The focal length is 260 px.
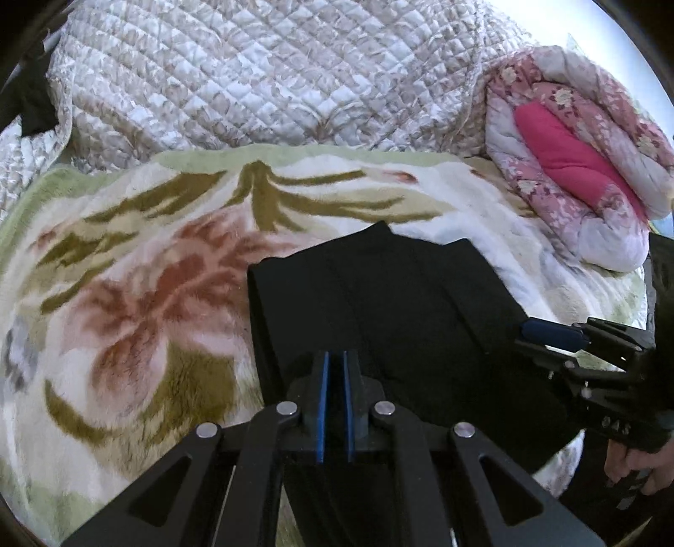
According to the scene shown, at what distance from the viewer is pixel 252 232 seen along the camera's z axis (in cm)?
22.6

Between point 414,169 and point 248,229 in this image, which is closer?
point 248,229

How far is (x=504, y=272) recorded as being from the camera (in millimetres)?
237

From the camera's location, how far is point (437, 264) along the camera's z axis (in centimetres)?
19.6

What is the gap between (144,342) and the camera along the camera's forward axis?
148mm

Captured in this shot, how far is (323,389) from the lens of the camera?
0.089 metres

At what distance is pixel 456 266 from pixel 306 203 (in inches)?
6.74

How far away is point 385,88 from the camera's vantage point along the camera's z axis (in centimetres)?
33.6

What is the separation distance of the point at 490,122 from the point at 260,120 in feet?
1.562

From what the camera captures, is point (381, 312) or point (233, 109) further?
point (233, 109)

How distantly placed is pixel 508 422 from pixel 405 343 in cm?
9.0

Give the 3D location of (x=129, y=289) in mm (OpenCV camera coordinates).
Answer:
(-179, 0, 177)

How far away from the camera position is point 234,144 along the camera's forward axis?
1.144 feet

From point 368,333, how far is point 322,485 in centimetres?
8.6

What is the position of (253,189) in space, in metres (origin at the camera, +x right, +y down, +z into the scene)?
(-0.091, -0.115, 0.273)

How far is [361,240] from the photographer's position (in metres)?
0.203

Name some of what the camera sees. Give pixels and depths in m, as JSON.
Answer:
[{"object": "black pants", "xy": [379, 303], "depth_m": 0.159}]

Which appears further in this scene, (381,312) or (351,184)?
(351,184)
